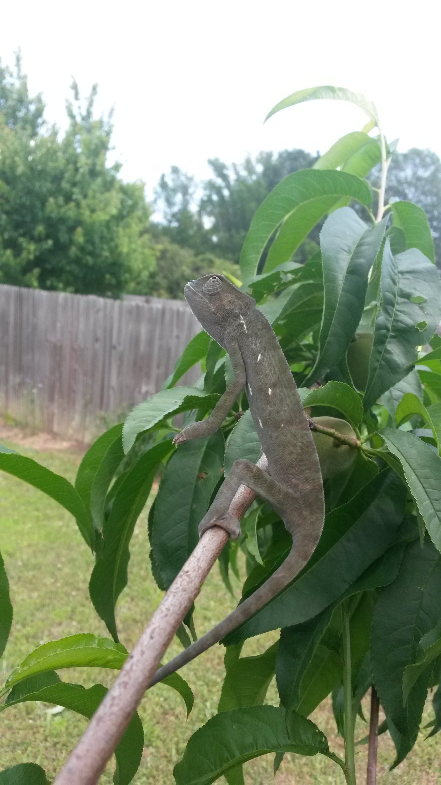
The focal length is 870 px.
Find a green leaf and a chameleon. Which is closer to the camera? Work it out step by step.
Green leaf: pixel (122, 534), depth ≈ 47.6 cm
Chameleon: pixel (275, 444), depth ≈ 41.3 cm
Compare the depths: 41.3 < 47.6
Closer: chameleon
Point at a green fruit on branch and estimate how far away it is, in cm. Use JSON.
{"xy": [359, 358], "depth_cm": 49.5}
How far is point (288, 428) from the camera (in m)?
0.408
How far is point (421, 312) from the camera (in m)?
0.434
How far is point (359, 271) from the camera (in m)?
0.447
